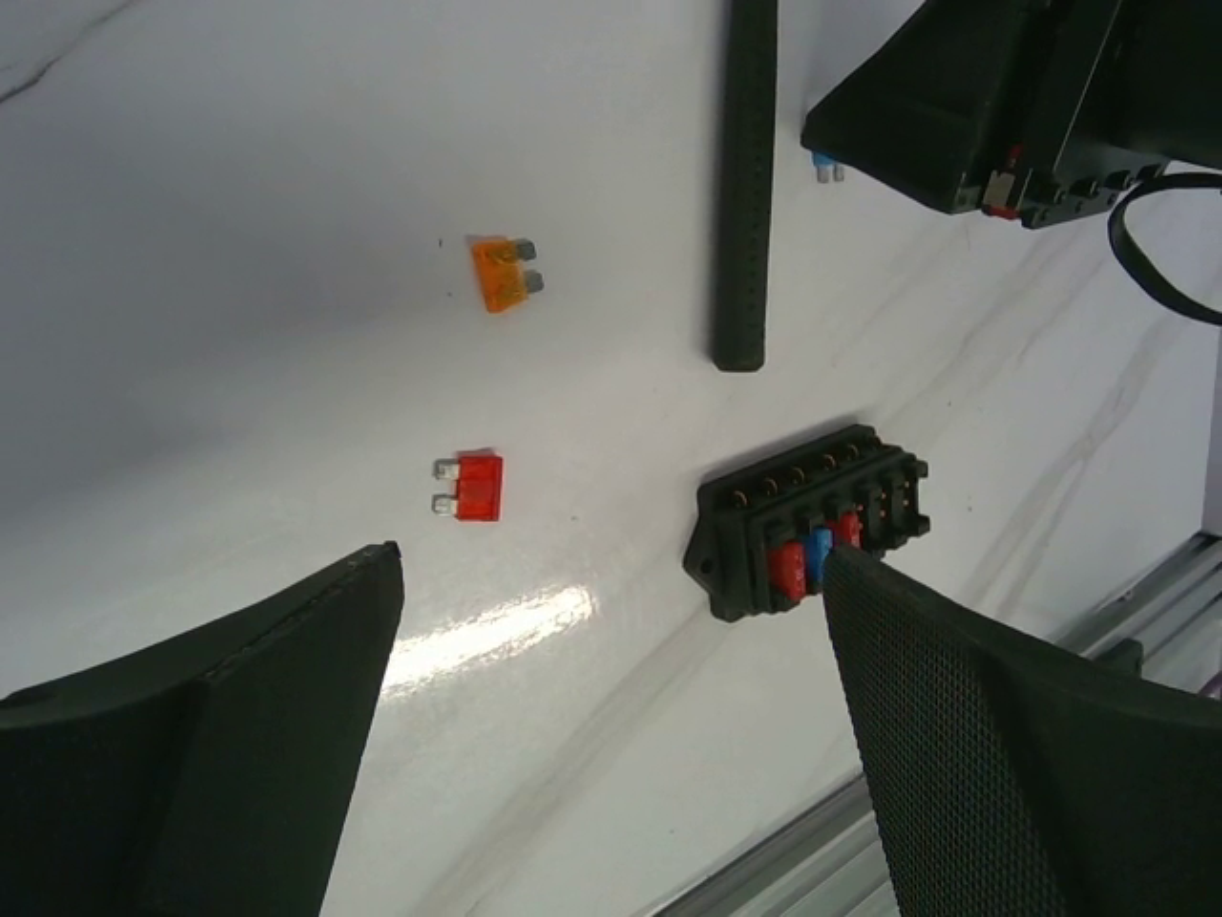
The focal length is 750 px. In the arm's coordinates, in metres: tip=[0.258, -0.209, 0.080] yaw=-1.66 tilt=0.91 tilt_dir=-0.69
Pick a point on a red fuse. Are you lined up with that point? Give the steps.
Red fuse: pixel (478, 472)
Going straight down, the gripper lands at: (432, 491)
Error right in the image ≈ 0.013 m
Error up in the image ≈ 0.004 m
Image right, in the arm's axes = (cos(yaw), sin(yaw)) = (cos(-1.66), sin(-1.66)) = (-0.089, -0.996)
Image up, in the arm's axes = (-sin(yaw), cos(yaw)) = (0.996, -0.089)
Move = error right * image right + error up * image up = 0.013 * (-0.089, -0.996) + 0.004 * (0.996, -0.089) = (0.003, -0.013) m
Goal = tip + move = (0.258, -0.209) + (0.003, -0.013) = (0.261, -0.222) m
Distance to move = sqrt(0.003^2 + (-0.013)^2) = 0.013 m
Lined up (within 0.02 m)? 0.013 < 0.02, so yes
